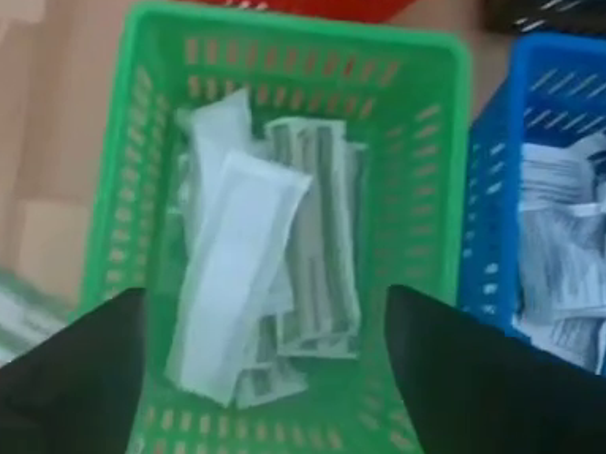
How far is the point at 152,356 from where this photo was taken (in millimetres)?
201

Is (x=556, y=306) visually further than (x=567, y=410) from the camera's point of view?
Yes

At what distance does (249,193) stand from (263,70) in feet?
0.15

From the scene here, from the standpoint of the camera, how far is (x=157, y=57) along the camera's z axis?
0.586 feet

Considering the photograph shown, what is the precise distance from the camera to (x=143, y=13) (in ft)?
0.53

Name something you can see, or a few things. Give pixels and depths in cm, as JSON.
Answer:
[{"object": "green tray", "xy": [125, 201], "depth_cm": 17.1}]

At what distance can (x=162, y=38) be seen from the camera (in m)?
0.17

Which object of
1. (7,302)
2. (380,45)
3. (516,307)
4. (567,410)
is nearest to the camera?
(567,410)

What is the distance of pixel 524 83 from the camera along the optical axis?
177mm

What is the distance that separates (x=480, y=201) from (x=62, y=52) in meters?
0.18

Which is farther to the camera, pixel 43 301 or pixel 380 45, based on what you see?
pixel 43 301

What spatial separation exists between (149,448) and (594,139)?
0.21 meters

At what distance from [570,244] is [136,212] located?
0.530 feet

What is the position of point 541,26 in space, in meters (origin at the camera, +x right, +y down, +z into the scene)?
(0.096, -0.082, 0.225)

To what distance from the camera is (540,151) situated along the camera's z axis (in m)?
0.22

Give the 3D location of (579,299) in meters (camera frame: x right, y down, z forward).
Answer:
(0.101, 0.027, 0.208)

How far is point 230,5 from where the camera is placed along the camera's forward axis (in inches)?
8.11

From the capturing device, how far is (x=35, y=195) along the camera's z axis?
204mm
